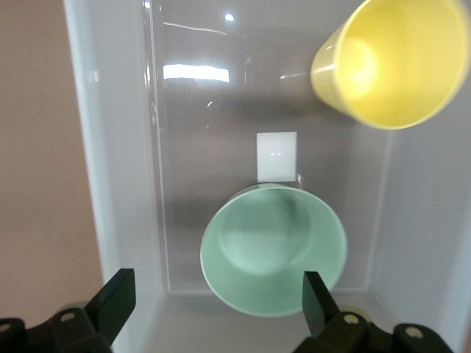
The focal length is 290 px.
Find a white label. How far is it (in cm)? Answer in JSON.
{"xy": [276, 157], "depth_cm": 26.0}
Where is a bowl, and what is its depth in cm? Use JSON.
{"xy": [274, 248], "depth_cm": 28.5}
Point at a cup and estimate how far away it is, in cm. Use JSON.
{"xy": [389, 62], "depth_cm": 22.1}
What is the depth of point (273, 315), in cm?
24.9
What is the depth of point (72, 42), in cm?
14.4
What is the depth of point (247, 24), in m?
0.23
